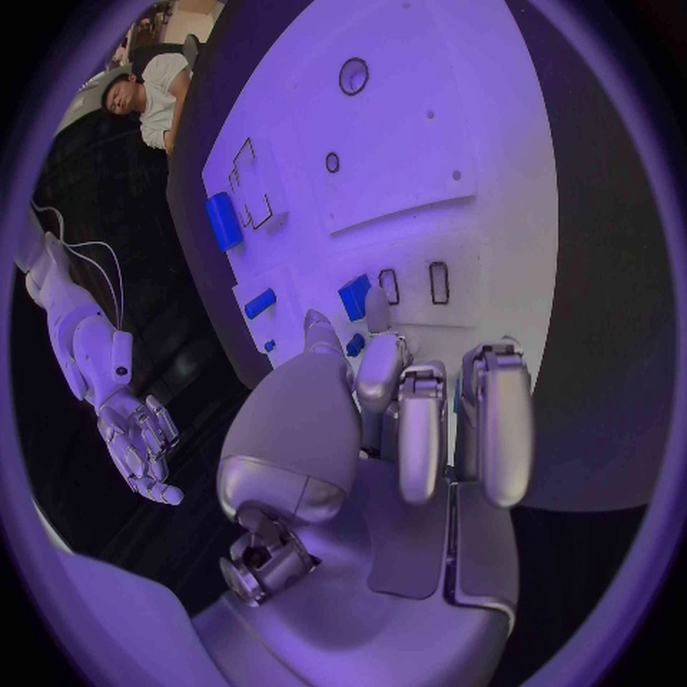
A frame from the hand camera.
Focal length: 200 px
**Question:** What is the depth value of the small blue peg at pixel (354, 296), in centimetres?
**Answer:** 13.7 cm.

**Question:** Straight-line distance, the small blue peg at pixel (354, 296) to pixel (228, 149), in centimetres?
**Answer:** 23.1 cm.

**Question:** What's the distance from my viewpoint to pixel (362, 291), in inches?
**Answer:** 5.6 in.

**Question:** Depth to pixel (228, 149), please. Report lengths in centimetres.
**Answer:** 16.9 cm.

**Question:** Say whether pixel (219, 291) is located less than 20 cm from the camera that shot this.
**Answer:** Nope.

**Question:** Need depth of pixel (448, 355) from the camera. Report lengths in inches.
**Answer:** 5.9 in.

